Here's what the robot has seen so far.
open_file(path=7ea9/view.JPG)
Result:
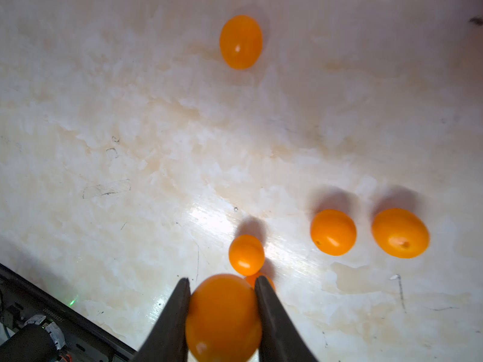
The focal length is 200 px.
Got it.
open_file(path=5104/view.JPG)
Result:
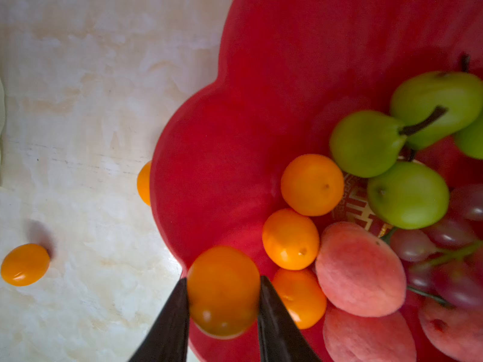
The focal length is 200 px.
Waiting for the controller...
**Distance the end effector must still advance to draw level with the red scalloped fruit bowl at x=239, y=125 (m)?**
0.042 meters.

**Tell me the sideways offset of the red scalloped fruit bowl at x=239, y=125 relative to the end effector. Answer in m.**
Right: 0.010 meters.

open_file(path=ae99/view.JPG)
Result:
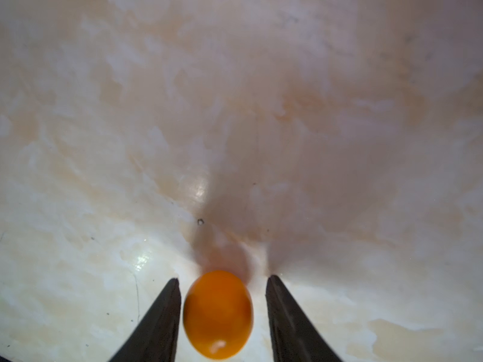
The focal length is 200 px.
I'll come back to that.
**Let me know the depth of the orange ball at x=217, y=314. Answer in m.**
0.083 meters.

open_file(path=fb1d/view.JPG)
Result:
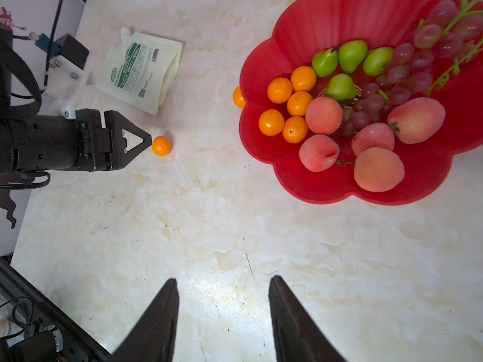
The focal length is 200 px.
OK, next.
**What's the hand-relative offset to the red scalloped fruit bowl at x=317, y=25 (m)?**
Right: 0.126 meters, then up: 0.129 meters, then forward: 0.253 meters.

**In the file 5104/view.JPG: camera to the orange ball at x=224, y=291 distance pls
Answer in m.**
0.079 meters.

